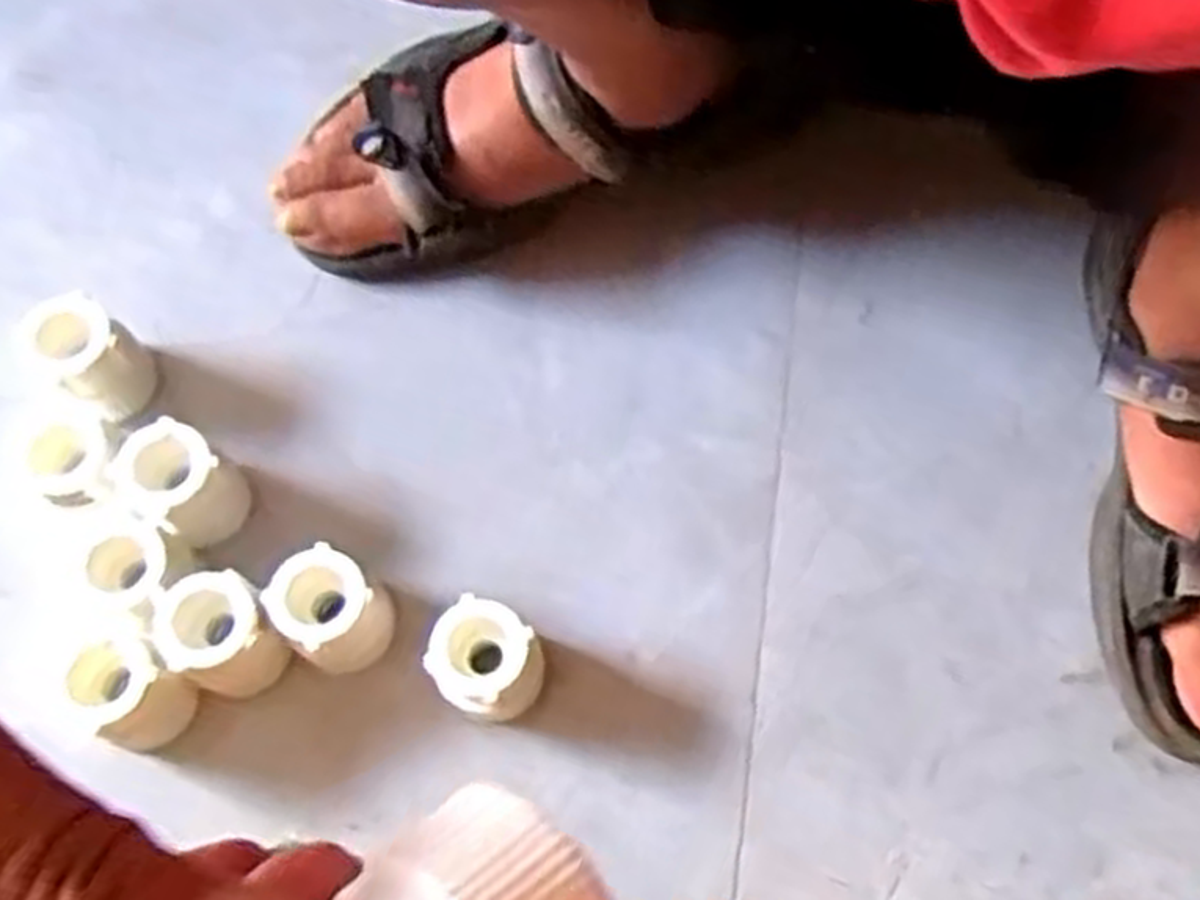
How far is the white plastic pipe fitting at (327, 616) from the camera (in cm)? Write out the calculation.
Edge pixels: (279, 566), (382, 656)
True size ≈ 5.3 cm
Apparent size = √((382 − 279)² + (656 − 566)²) = 137 px
Focal length ≈ 1200 px
Depth = focal length × true size ÷ apparent size = 1200 × 5.3 ÷ 137 = 46.4 cm
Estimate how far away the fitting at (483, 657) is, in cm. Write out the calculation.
Edge pixels: (439, 618), (534, 704)
True size ≈ 4.9 cm
Apparent size = √((534 − 439)² + (704 − 618)²) = 128 px
Depth = focal length × true size ÷ apparent size = 1200 × 4.9 ÷ 128 = 45.9 cm
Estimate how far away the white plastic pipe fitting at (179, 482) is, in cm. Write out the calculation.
Edge pixels: (124, 443), (244, 523)
True size ≈ 5.8 cm
Apparent size = √((244 − 124)² + (523 − 443)²) = 144 px
Depth = focal length × true size ÷ apparent size = 1200 × 5.8 ÷ 144 = 48.3 cm
